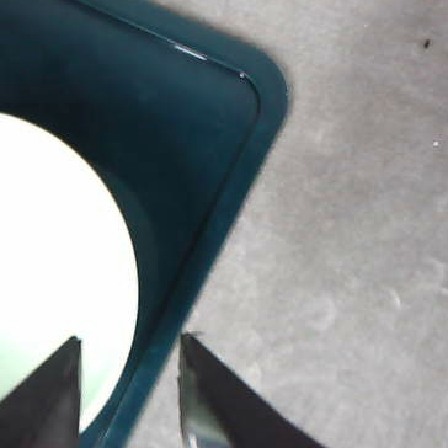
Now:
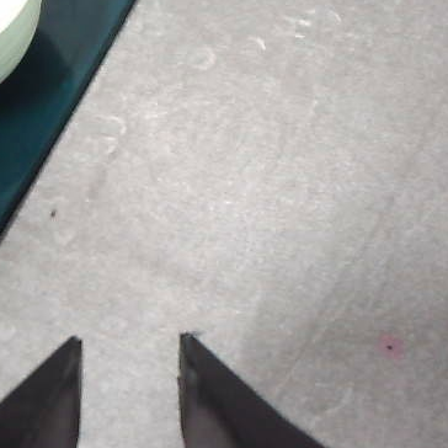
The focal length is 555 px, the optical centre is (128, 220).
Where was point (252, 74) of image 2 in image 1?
[380, 343]
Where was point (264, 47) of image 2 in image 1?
[398, 303]
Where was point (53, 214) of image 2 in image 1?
out of view
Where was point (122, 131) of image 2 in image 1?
hidden
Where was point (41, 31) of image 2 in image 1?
hidden
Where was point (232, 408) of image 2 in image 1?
on the gripper
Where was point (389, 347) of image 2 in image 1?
out of view
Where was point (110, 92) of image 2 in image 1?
hidden
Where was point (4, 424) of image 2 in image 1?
on the gripper
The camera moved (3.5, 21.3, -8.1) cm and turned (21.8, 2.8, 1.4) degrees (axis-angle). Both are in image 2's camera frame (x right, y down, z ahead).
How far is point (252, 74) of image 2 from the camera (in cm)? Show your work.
Same point in image 1: (380, 343)
Lens distortion: small
With the camera's turn undone = (380, 343) rotated by (-21.8, -2.8, -1.4) degrees = (395, 585)
Disparity in y = 585 − 74 = 511 px
Pixels from centre = 585 − 220 = 365 px
Depth = (focal length × move down − pixels from centre × move ahead) / disparity = (555 × 21.3 − 365 × (-8.1)) / 511 = (11821.5 − (-2956.5)) / 511 = 14778 / 511 = 28.9 cm
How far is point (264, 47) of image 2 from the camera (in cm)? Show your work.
Same point in image 1: (398, 303)
Lens distortion: small
With the camera's turn undone = (398, 303) rotated by (-21.8, -2.8, -1.4) degrees = (405, 531)
Disparity in y = 531 − 47 = 484 px
Pixels from centre = 531 − 220 = 311 px
Depth = (focal length × move down − pixels from centre × move ahead) / disparity = (555 × 21.3 − 311 × (-8.1)) / 484 = (11821.5 − (-2519.1)) / 484 = 14340.6 / 484 = 29.6 cm
